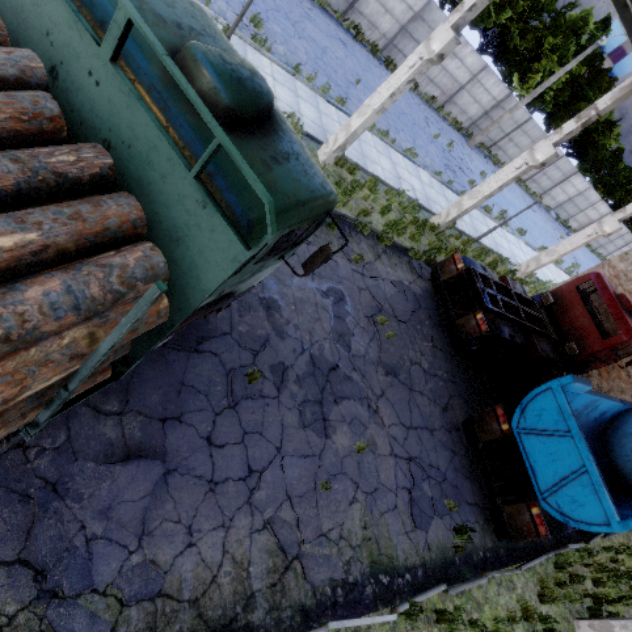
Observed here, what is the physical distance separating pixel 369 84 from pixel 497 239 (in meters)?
10.3

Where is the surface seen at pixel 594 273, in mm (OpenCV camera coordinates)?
(10303, -1617, 15154)

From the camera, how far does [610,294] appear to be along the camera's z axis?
14699 mm

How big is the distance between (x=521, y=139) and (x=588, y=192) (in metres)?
11.5

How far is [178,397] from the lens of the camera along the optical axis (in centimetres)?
641

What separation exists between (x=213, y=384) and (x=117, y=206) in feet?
15.1

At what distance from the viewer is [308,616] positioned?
630 cm

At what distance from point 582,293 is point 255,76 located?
53.0 feet

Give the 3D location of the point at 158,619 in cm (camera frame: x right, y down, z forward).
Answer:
(-181, 346, 511)

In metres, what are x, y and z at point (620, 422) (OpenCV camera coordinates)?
(9.06, 3.13, 12.45)

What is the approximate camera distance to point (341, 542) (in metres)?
7.20

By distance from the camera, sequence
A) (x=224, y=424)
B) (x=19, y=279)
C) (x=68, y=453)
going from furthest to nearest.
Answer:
(x=224, y=424), (x=68, y=453), (x=19, y=279)

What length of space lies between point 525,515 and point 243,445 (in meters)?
6.57

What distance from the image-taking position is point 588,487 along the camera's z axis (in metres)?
8.13

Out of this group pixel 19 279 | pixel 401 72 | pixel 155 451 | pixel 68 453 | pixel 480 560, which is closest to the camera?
pixel 19 279

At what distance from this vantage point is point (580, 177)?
34493 millimetres

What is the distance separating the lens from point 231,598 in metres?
5.72

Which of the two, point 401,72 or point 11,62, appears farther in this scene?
point 401,72

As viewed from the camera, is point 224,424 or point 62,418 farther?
point 224,424

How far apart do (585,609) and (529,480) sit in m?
5.06

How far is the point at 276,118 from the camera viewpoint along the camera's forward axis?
4.48 m

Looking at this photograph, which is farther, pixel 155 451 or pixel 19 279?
pixel 155 451

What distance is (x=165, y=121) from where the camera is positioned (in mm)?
3474
